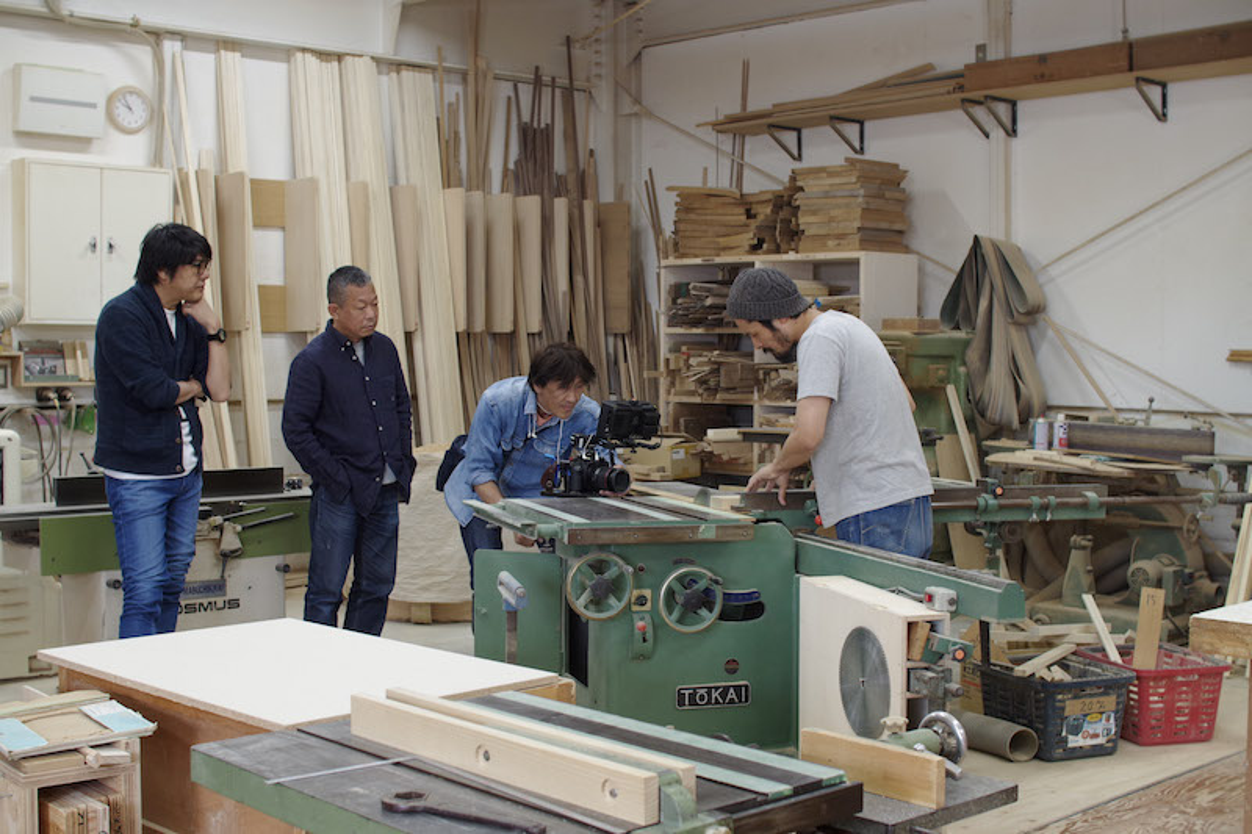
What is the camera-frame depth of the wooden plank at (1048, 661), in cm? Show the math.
Opposite edges: (1015, 675), (1076, 646)
True size parallel to the image plane ≈ 23.3 cm
Size in pixels = √((1076 − 1015)² + (675 − 646)²) = 68 px
Focal length ≈ 1570 px
Distance from the camera = focal length × true size ÷ size in pixels = 1570 × 23.3 ÷ 68 = 538.0 cm
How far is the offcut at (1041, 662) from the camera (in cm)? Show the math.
Opposite edges: (1015, 675), (1076, 646)
True size parallel to the image plane ≈ 23.2 cm
Size in pixels = √((1076 − 1015)² + (675 − 646)²) = 68 px
Distance from the camera = focal length × true size ÷ size in pixels = 1570 × 23.2 ÷ 68 = 535.6 cm
